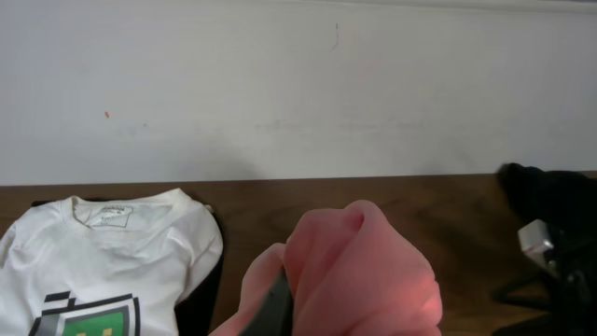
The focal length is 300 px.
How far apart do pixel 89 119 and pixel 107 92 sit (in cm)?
6.9

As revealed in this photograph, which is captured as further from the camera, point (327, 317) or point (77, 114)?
point (77, 114)

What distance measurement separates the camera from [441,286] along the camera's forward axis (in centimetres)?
50.9

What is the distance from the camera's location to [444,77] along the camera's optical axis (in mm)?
503

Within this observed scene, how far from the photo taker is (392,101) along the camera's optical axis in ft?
1.732

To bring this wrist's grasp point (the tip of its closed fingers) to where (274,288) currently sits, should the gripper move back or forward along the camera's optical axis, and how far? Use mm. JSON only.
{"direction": "back", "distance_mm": 22}

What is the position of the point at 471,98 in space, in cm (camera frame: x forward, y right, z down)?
(54.0, 30.6, -12.6)

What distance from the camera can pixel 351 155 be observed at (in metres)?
0.614

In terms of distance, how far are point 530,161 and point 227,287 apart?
70.5cm

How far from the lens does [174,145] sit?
550 millimetres

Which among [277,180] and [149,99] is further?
[277,180]

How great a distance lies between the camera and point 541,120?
0.598 meters

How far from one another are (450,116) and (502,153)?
7.75 inches

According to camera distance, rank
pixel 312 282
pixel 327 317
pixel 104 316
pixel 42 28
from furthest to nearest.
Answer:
1. pixel 42 28
2. pixel 104 316
3. pixel 312 282
4. pixel 327 317

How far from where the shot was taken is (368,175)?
666 millimetres

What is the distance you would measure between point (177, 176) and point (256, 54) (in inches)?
12.06

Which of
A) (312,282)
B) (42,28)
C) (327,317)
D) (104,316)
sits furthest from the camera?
(42,28)

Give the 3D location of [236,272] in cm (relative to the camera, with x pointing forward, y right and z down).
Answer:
(49.9, -10.7, 17.1)

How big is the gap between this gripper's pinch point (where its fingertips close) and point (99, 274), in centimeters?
39.7

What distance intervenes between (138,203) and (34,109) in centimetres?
21.8

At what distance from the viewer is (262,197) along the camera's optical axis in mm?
610

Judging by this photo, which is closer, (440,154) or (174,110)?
(174,110)

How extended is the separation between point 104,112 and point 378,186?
528 millimetres

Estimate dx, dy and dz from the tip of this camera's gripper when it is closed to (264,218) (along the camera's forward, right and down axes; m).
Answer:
(0.480, -0.068, 0.062)

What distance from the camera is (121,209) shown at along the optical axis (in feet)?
1.499

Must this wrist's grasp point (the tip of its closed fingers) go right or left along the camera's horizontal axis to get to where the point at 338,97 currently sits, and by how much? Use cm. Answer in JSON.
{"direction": "right", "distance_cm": 6.4}

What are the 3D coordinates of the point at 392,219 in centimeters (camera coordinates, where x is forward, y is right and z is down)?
(59.6, 17.9, 10.1)
